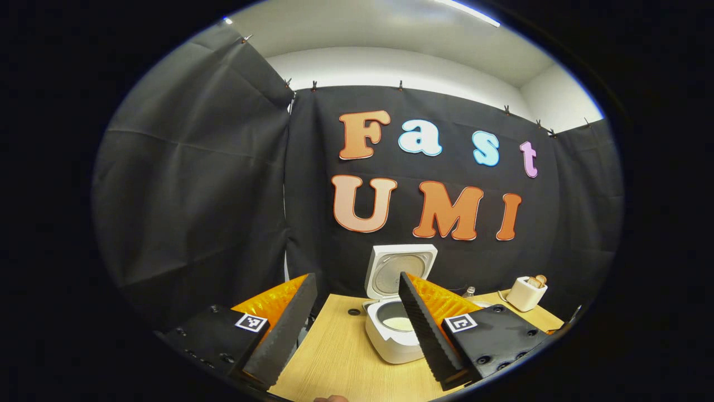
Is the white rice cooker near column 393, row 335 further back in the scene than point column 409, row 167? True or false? false
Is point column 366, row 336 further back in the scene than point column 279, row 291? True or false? true
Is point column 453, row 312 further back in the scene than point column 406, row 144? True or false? false
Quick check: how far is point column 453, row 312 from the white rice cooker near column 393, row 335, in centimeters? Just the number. 44.9
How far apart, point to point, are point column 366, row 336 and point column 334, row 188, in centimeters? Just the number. 80.1
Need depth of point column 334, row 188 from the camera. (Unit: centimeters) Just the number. 92.3
